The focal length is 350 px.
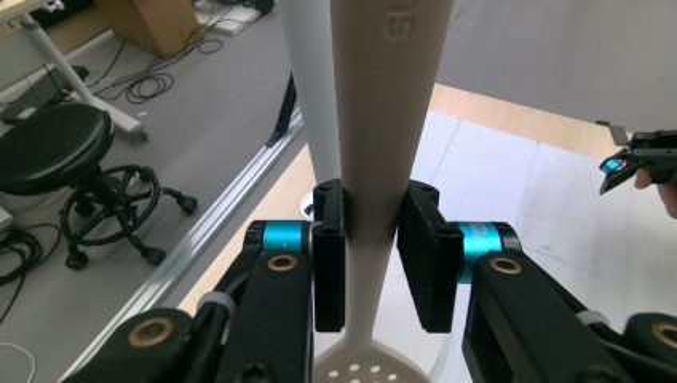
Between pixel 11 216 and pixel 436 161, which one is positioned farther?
pixel 11 216

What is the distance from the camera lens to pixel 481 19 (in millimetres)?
1944

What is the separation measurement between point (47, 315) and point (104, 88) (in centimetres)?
119.5

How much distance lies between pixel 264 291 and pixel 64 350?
4.410ft

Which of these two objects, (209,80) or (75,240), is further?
(209,80)

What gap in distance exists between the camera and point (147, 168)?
1279 millimetres

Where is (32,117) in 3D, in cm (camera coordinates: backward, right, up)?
(-97.6, -86.9, 21.2)

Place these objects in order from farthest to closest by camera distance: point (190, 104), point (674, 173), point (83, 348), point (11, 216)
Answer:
point (190, 104)
point (11, 216)
point (83, 348)
point (674, 173)

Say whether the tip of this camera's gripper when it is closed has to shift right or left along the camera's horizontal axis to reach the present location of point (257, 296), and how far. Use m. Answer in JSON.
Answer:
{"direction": "left", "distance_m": 0.023}

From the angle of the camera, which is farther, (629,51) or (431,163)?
(629,51)

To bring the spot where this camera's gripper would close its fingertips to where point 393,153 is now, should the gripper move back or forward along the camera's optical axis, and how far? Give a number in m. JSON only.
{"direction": "back", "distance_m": 0.031}

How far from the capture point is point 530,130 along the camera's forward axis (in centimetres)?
57.5

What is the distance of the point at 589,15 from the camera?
1903 mm

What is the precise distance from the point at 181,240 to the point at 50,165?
1.522 ft

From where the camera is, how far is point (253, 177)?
1.37 metres

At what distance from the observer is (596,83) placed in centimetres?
155.9

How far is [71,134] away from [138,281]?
505 mm

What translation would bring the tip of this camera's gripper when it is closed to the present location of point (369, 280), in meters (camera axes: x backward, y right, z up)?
(-0.019, 0.002, -0.026)

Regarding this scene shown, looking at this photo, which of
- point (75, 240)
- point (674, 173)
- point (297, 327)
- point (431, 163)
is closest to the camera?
point (297, 327)

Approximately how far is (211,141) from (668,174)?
1479mm

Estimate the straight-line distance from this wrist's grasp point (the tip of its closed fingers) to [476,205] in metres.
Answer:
0.41

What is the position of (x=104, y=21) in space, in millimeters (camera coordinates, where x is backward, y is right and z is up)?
(-2120, -1446, 1051)

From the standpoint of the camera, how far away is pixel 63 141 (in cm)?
90.9

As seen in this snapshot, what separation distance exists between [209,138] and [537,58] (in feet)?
5.29

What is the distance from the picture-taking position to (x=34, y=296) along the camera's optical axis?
114.1 centimetres

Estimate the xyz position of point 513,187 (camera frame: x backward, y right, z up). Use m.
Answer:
(-0.491, 0.248, 0.006)

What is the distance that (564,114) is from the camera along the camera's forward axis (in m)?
1.45
